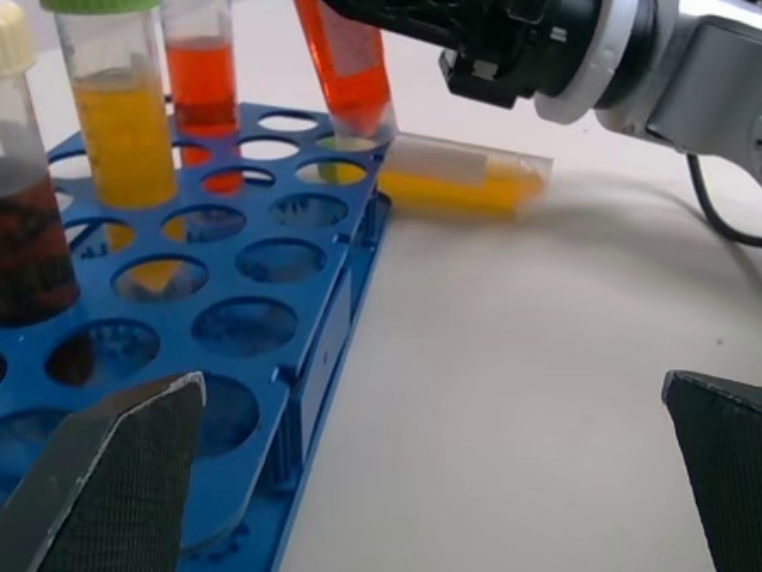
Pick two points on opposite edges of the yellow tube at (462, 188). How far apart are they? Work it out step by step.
Actual size ≈ 3.6 cm
Endpoints: (458, 214), (469, 145)
Size in pixels = √((469 - 458)² + (214 - 145)²) = 70 px
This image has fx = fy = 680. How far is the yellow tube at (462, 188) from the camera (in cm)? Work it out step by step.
Depth = focal length × actual size / size in pixels = 680 × 3.6 / 70 = 35.0 cm
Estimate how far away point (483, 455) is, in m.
0.207
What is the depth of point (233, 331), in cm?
19.5
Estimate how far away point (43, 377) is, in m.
0.165
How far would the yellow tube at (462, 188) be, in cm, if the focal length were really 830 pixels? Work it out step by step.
Depth = focal length × actual size / size in pixels = 830 × 3.6 / 70 = 42.7 cm
